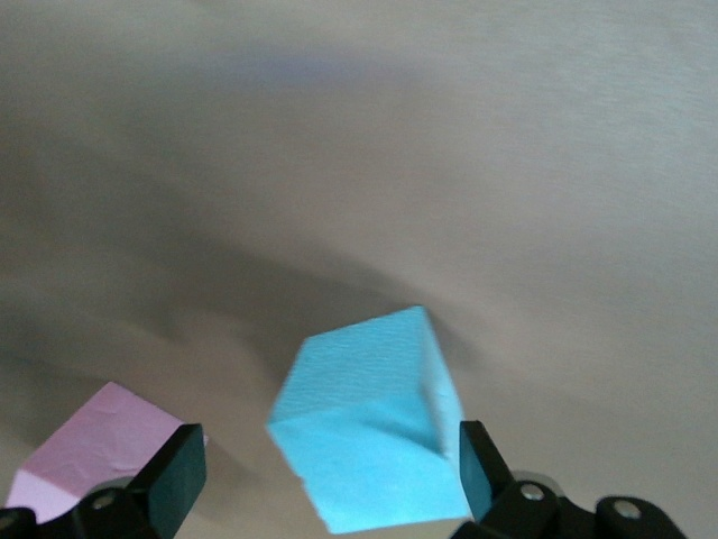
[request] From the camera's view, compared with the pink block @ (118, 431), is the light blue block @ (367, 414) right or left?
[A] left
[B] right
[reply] [B] right
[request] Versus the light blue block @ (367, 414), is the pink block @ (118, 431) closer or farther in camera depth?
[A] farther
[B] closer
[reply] [A] farther
